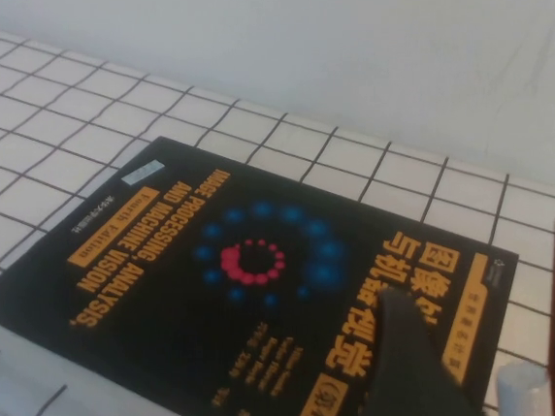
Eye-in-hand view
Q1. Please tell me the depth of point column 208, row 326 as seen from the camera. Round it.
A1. 31 centimetres.

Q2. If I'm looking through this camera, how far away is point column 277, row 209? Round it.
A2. 38 centimetres.

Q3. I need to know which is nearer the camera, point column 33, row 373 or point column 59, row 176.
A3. Point column 33, row 373.

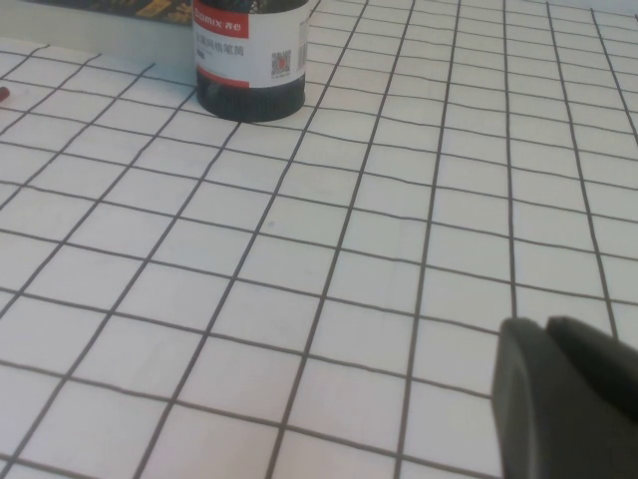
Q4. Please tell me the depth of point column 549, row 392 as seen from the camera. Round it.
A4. 8 centimetres.

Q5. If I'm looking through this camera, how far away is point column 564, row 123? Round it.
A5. 46 centimetres.

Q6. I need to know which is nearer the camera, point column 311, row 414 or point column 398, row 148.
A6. Point column 311, row 414.

